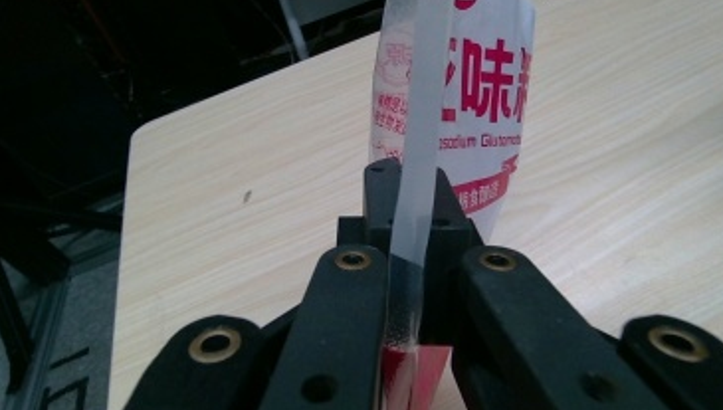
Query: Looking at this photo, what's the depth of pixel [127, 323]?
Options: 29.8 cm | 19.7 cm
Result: 29.8 cm
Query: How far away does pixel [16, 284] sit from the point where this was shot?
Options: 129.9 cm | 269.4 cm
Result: 129.9 cm
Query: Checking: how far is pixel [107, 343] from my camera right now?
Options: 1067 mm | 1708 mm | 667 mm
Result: 1067 mm
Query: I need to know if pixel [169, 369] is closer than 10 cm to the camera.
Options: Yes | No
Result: Yes
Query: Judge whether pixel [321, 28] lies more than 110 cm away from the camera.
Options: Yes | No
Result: Yes
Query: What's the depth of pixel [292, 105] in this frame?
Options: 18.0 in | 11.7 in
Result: 18.0 in
